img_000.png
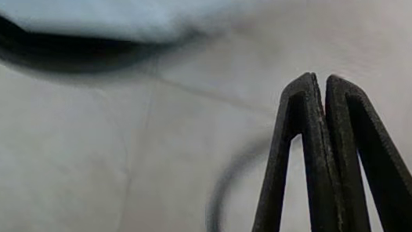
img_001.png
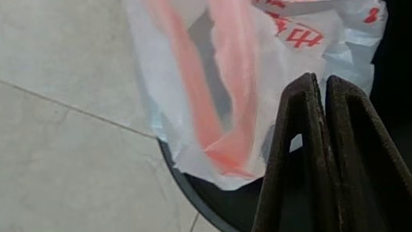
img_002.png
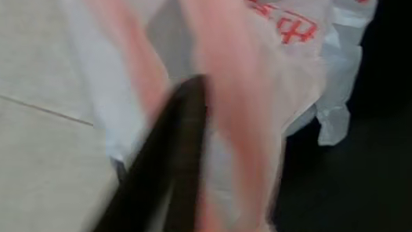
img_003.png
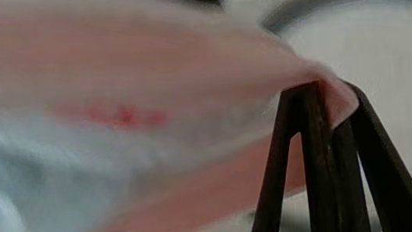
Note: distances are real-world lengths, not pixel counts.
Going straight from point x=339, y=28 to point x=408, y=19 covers 0.056 m.
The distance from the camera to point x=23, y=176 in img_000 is 0.683 m.
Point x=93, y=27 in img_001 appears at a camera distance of 0.611 m.
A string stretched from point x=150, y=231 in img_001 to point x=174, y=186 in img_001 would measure 0.065 m.
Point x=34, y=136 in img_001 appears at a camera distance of 0.641 m.
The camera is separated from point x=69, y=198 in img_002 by 0.584 m.
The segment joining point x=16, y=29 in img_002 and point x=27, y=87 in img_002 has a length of 0.059 m.
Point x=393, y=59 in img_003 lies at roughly 0.397 m from the camera.
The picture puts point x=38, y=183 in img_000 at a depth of 0.680 m.
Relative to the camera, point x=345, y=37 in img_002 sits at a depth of 0.369 m.
